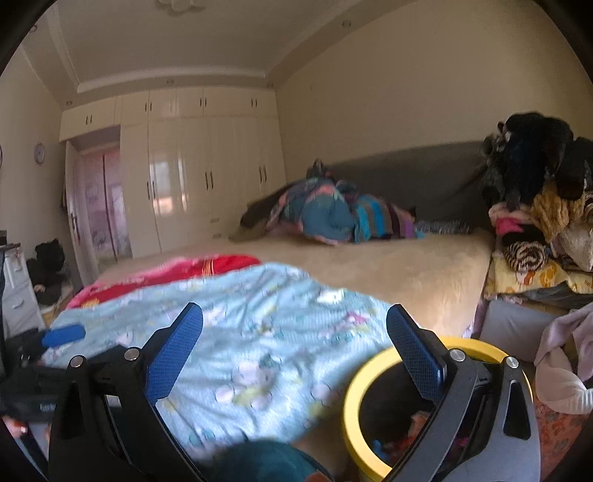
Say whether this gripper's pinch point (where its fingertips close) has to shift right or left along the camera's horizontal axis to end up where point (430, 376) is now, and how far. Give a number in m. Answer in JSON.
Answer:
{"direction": "right", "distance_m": 0.052}

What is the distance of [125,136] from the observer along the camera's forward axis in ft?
6.84

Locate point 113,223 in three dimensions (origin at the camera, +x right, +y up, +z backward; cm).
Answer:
(-289.2, 32.4, -278.3)

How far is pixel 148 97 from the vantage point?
2.13m

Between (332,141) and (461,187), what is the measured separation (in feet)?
5.49

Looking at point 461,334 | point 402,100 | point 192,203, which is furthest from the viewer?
point 192,203

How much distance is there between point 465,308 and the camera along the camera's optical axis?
592 mm

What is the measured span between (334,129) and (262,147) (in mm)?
1235

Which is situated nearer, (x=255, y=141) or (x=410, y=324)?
(x=410, y=324)

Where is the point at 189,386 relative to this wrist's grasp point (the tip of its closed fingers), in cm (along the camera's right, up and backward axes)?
(-16.3, -18.4, -14.3)

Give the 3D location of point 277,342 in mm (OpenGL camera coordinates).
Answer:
(-33, -189, -407)

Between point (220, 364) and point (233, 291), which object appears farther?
point (233, 291)

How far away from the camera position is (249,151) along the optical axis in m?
3.08

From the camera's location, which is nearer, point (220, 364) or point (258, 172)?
point (220, 364)

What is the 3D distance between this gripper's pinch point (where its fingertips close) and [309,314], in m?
0.38

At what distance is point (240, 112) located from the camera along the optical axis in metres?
2.92

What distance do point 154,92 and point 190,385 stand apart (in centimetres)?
345.6

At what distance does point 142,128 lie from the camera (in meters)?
2.20

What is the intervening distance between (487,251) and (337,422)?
3.347ft

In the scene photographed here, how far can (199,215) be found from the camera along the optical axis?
2806 mm

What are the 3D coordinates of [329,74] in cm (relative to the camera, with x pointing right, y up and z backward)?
(41.6, 203.3, -216.6)

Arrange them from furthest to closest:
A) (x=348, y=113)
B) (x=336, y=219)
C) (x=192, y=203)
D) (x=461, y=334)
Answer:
(x=192, y=203) > (x=348, y=113) > (x=336, y=219) > (x=461, y=334)

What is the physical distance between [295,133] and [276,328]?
3.10m

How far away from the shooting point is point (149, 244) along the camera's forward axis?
2472 millimetres

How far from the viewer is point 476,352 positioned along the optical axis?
0.804ft

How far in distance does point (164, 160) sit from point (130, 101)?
3.611 feet

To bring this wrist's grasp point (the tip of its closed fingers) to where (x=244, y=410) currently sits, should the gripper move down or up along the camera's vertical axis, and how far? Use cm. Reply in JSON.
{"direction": "down", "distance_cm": 19.7}
